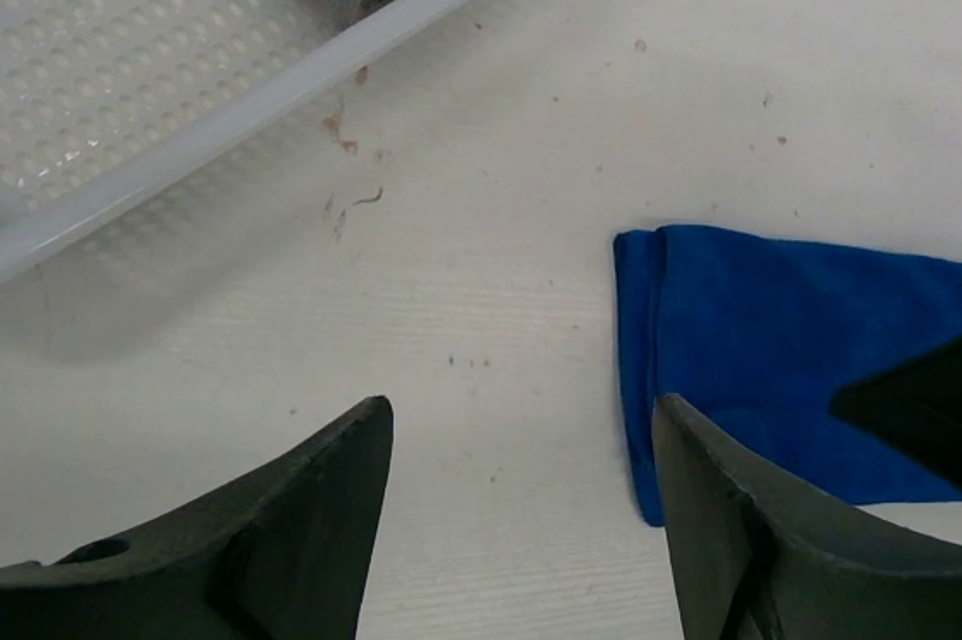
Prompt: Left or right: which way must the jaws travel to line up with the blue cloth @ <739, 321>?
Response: right

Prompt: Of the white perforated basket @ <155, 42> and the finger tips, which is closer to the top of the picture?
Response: the white perforated basket @ <155, 42>

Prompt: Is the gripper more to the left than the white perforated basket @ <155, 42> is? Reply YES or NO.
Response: NO

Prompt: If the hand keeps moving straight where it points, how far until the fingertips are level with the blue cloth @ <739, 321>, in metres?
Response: 0.165 metres

